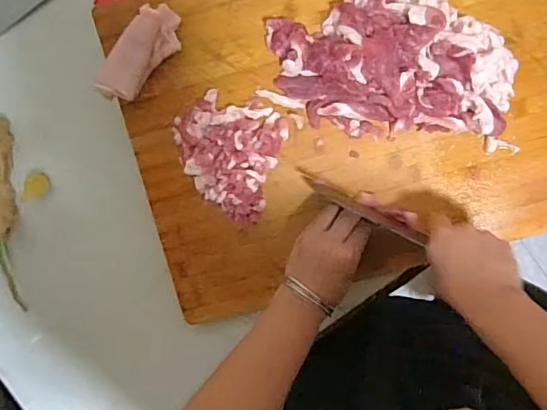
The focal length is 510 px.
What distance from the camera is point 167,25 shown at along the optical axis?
0.540m

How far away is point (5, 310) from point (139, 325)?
0.512 ft

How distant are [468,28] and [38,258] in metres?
0.556

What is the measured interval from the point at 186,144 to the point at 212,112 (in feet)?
0.145

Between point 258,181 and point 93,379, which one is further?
point 93,379

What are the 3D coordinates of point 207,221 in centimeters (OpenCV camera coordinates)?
(-7.2, 1.8, 58.0)

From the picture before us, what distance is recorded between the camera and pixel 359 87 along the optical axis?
0.508 metres

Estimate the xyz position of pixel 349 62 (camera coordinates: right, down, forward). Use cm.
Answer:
(7.8, -14.5, 50.1)

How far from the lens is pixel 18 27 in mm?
617

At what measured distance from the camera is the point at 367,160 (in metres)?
0.552

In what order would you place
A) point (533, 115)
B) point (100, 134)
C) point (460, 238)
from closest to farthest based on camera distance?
1. point (460, 238)
2. point (533, 115)
3. point (100, 134)

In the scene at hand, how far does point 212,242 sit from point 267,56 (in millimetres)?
214

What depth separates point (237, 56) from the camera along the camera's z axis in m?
0.553

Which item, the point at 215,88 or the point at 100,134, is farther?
the point at 100,134

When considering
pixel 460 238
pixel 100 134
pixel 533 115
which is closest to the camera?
pixel 460 238

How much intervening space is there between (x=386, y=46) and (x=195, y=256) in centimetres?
30.9

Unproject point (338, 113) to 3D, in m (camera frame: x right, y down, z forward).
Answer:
(0.069, -0.096, 0.521)

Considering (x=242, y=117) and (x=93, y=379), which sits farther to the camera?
(x=93, y=379)

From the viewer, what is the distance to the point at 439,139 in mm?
538

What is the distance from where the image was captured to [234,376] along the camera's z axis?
41.3cm

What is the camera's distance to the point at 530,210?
537 millimetres

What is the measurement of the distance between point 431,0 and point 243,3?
7.82 inches

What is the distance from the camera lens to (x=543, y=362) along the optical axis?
0.374 metres
